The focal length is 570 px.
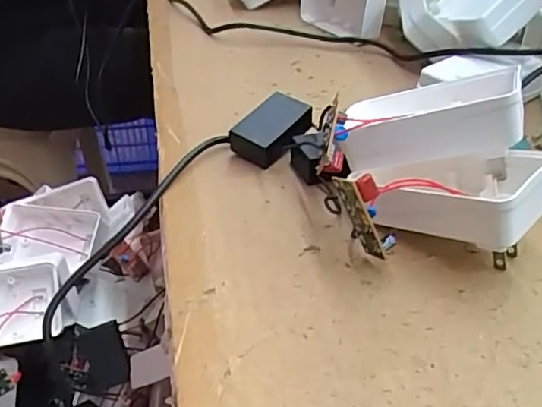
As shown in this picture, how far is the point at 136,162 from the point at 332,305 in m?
1.526

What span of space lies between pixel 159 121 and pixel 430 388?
255 millimetres

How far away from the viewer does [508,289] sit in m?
0.267

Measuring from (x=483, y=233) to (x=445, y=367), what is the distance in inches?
2.42

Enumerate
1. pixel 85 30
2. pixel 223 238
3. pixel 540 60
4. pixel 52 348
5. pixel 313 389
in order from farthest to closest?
pixel 85 30, pixel 52 348, pixel 540 60, pixel 223 238, pixel 313 389

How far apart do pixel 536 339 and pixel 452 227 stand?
59 mm

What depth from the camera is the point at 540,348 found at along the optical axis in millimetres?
241

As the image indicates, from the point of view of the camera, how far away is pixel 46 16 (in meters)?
0.820

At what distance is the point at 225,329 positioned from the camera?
24.8 centimetres

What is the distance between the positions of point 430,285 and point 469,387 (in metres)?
0.056

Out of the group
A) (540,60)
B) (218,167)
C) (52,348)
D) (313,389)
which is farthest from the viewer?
(52,348)

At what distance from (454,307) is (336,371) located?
0.222 ft

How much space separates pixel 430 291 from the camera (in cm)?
26.8

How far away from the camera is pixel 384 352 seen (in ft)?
0.780

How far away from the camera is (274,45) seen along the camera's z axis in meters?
0.504

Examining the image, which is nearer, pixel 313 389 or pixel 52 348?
pixel 313 389

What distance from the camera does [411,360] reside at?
23.6cm

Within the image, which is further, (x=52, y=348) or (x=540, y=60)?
(x=52, y=348)

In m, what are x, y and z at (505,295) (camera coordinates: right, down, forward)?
(0.109, 0.043, 0.265)

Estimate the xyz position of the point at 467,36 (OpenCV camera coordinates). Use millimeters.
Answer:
(142, -121, 415)

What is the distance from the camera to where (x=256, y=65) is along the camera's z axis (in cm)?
49.1

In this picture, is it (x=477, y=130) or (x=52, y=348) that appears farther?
(x=52, y=348)

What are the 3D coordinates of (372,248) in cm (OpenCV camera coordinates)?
(4.8, 2.1, 27.2)
